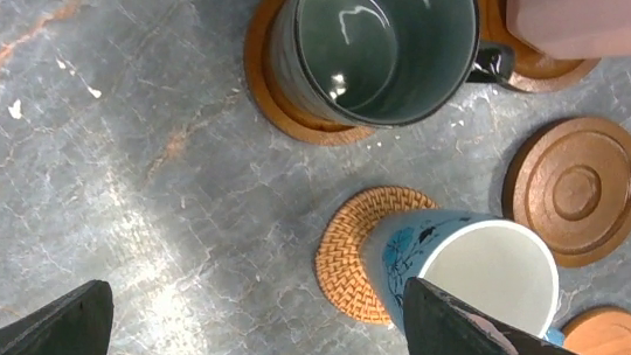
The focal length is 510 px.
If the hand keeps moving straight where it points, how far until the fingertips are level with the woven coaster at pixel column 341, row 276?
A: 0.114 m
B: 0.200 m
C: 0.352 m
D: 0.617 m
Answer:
A
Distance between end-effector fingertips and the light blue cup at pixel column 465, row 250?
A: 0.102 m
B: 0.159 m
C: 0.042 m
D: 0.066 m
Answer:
B
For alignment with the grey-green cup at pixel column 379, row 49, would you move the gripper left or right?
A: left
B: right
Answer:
B
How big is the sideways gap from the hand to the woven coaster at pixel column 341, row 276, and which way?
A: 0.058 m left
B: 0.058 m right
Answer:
B
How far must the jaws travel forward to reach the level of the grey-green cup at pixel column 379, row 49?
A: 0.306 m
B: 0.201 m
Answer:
B
